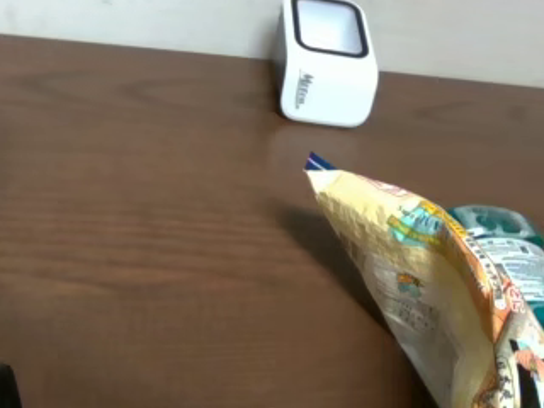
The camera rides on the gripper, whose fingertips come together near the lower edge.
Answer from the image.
L/R offset from the jaws to the yellow snack bag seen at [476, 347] ... right: 0.081 m
Euclidean distance to the small white box-shaped scanner from fingertips ... 0.432 m
range to the teal bottle from gripper tips ... 0.321 m
end effector to the yellow snack bag axial ... 0.105 m
